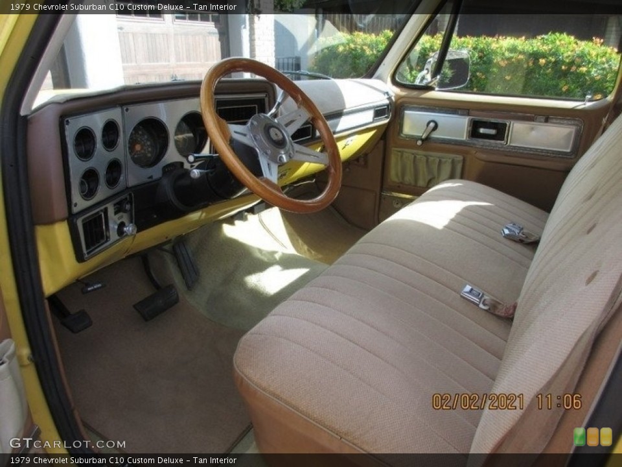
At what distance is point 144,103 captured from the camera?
1.59 meters

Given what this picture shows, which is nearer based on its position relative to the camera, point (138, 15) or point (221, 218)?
point (221, 218)

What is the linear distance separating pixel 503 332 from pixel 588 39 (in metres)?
1.88

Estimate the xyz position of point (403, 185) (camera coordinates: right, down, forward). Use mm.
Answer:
(567, -294, 2975)

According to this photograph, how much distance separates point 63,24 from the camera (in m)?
1.11

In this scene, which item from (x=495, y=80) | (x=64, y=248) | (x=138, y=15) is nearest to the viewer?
(x=64, y=248)

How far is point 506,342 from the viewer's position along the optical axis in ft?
4.33

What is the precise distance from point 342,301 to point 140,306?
1.06m

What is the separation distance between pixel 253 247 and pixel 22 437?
148cm

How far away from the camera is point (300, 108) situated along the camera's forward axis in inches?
68.0

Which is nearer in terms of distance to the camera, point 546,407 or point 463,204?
point 546,407

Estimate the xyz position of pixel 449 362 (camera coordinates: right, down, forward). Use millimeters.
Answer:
(340, 315, 1194)

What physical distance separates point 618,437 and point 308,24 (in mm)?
2741

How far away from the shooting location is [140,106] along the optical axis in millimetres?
1580

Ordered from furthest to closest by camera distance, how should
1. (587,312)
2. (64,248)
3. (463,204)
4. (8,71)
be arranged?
(463,204)
(64,248)
(8,71)
(587,312)

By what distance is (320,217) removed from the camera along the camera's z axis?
10.2 feet

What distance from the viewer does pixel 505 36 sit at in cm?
261

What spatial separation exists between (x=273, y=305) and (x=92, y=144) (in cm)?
116

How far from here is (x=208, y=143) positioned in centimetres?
194

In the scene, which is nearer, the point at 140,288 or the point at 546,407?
the point at 546,407

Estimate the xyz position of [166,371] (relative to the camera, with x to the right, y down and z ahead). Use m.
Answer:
(-0.56, 0.54, 1.91)

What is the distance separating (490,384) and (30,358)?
1184mm

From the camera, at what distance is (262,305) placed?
2.28 m
